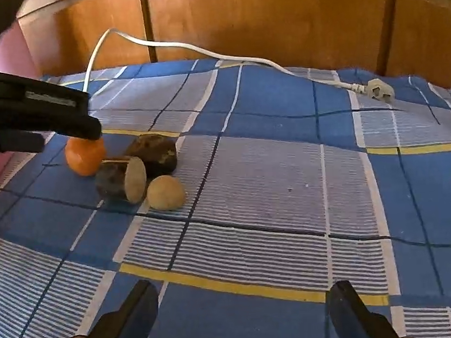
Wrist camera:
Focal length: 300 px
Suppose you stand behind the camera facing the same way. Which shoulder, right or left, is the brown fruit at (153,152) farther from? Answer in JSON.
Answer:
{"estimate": "right"}
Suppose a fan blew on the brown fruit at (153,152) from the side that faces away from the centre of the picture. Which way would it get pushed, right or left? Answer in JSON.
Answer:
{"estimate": "right"}
